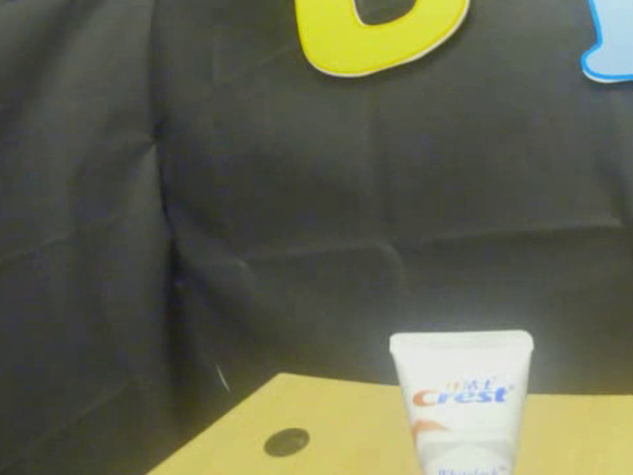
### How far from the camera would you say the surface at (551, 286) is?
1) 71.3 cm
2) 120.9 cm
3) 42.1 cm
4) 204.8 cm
3) 42.1 cm

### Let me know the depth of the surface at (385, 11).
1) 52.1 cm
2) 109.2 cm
1) 52.1 cm

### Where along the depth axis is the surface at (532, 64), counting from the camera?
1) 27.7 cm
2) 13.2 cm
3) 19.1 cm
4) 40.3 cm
4) 40.3 cm

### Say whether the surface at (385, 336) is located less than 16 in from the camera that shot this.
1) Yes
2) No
2) No

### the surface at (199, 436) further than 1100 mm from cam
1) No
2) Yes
1) No

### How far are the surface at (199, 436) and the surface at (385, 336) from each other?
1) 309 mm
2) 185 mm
1) 309 mm

